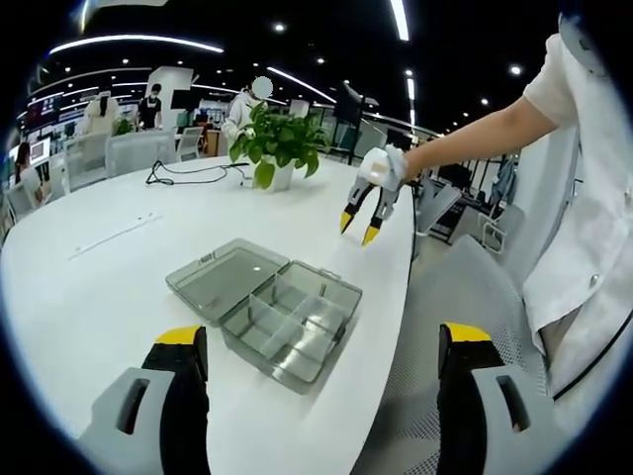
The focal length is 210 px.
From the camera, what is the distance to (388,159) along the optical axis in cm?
31.1

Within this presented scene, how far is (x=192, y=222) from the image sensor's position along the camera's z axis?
16.45 inches

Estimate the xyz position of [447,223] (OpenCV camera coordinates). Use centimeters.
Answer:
(190.1, -20.0, 272.1)

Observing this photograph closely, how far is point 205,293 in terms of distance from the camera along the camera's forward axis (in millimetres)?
230

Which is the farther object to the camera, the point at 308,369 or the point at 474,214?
the point at 474,214

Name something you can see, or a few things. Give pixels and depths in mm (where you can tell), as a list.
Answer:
- potted plant (278, 143): 619 mm
- box (289, 317)

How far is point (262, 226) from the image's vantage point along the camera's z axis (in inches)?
18.85

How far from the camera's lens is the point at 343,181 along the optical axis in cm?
111.7

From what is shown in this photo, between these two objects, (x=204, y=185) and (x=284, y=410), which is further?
(x=204, y=185)

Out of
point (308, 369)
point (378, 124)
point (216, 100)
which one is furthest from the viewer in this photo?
point (378, 124)

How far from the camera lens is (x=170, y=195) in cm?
51.8

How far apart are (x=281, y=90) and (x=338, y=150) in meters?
4.383

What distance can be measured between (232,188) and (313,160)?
292mm

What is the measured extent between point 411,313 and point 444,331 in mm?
260

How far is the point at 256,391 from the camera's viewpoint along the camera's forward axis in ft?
0.539

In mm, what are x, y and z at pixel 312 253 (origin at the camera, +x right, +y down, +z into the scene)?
(-18, 35, 421)

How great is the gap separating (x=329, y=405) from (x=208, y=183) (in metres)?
0.754

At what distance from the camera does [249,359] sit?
18.6cm
